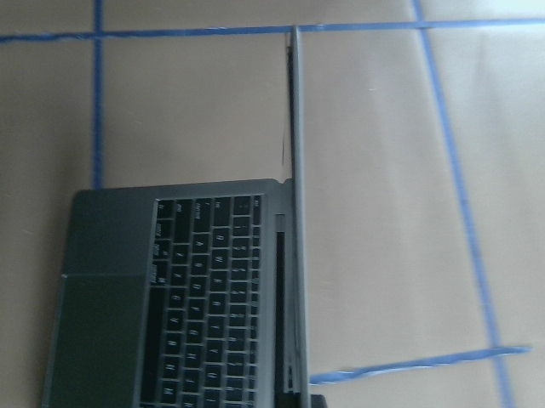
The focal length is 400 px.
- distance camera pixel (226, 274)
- Its depth is about 0.324 meters.
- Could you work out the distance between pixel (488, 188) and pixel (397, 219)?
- That's roughly 0.121 meters.
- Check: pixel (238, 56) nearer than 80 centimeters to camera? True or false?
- true
